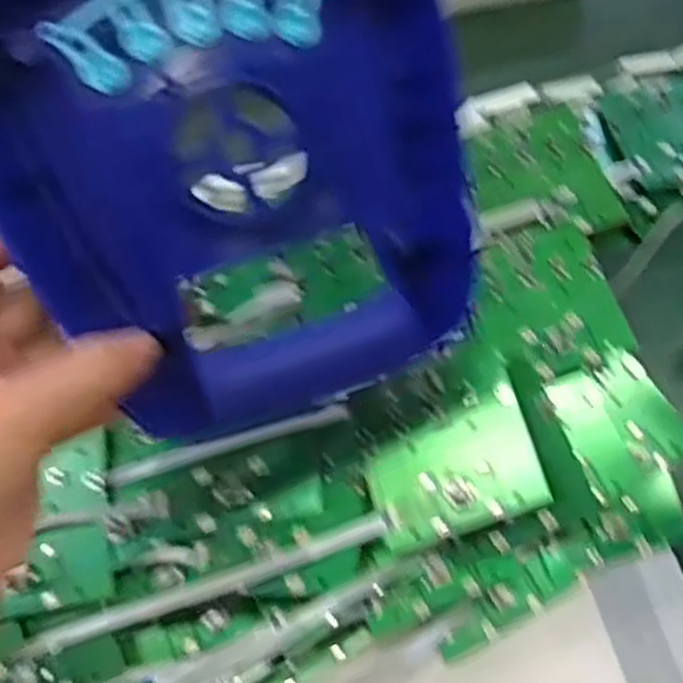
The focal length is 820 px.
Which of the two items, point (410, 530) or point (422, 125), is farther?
point (410, 530)

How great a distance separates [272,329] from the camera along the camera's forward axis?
0.426 metres

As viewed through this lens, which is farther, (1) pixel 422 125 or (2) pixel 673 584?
(2) pixel 673 584

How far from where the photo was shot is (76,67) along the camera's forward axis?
30.2 cm

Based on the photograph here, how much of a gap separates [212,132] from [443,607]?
23.4 centimetres

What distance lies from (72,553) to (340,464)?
12.2 cm

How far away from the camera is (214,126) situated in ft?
1.012

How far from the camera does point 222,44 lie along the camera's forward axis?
0.310 meters

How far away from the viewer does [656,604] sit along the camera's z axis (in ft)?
1.266

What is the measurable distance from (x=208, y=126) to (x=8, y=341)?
4.10 inches

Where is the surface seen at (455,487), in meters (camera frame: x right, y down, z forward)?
(0.052, 0.065, 0.364)

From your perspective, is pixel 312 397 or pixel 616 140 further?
pixel 616 140

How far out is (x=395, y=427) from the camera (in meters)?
0.380

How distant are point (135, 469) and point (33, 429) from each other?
0.128 meters

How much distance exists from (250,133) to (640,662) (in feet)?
0.984

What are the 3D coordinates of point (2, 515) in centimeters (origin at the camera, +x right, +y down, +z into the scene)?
(-10.1, 5.3, 26.9)

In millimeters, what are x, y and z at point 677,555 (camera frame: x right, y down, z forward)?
(167, 106, 389)

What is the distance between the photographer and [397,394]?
38.5 centimetres

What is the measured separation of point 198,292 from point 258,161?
142 millimetres

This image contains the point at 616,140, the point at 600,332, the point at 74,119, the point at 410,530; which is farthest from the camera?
the point at 616,140

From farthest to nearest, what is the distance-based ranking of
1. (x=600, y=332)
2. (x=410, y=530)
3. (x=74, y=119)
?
1. (x=600, y=332)
2. (x=410, y=530)
3. (x=74, y=119)

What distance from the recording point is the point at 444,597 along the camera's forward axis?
15.01 inches

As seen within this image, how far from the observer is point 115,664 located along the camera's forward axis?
389 millimetres
